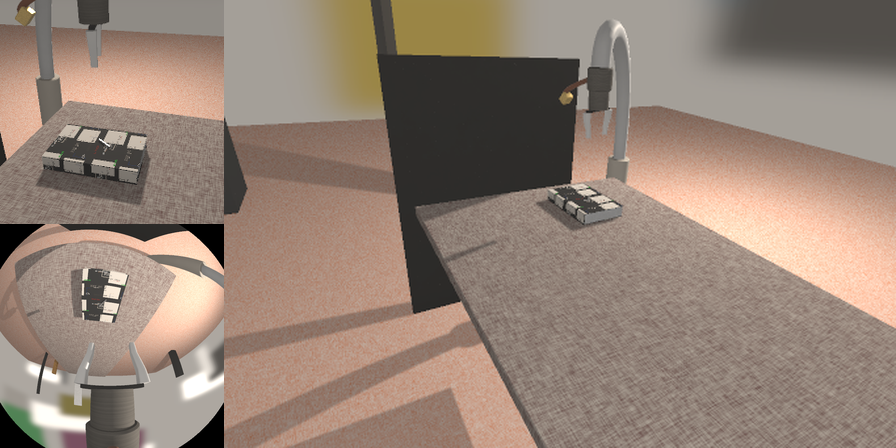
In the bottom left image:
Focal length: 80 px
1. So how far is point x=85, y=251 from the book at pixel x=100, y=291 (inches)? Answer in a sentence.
The vector from point x=85, y=251 to the book at pixel x=100, y=291 has a length of 6 in.
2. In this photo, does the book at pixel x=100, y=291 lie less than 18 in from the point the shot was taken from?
yep
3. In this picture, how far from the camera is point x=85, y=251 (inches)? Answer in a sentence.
From where the picture was taken, point x=85, y=251 is about 6 in away.
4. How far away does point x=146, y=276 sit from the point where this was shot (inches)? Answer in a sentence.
The estimated depth of point x=146, y=276 from the camera is 9 in.
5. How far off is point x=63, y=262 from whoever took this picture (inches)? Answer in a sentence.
Seen from the camera, point x=63, y=262 lies at a depth of 6 in.
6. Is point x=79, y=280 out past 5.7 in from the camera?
yep
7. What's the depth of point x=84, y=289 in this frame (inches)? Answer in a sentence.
Point x=84, y=289 has a depth from the camera of 9 in.
